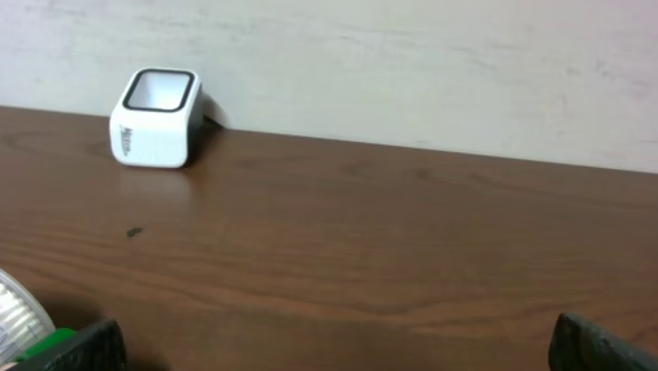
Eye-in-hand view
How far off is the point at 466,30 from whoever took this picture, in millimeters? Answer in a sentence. The z-distance from the camera to the point at 466,30 is 532 millimeters.
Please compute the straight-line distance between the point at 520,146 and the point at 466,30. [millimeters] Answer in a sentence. The Euclidean distance from the point at 520,146 to the point at 466,30 measures 184 millimeters.
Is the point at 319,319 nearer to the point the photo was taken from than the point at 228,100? yep
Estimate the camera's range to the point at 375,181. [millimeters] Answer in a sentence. The point at 375,181 has a depth from the camera of 517 millimeters.
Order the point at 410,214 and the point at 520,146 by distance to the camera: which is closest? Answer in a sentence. Of the point at 410,214 and the point at 520,146, the camera is closer to the point at 410,214.
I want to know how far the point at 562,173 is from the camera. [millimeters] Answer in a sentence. Looking through the camera, the point at 562,173 is about 582 millimeters away.
